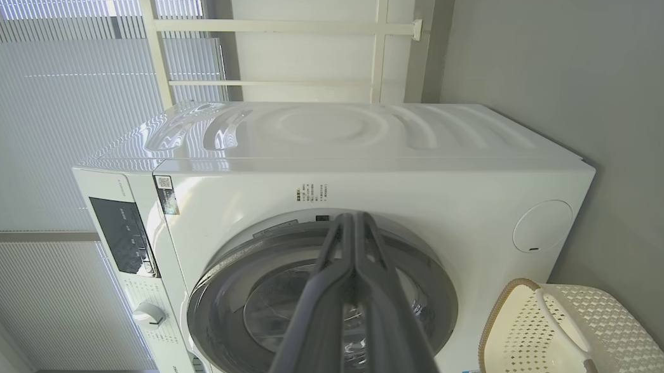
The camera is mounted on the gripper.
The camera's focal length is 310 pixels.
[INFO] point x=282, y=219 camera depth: 449mm
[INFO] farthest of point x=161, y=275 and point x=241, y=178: point x=161, y=275
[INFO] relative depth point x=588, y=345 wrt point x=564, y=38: -133mm
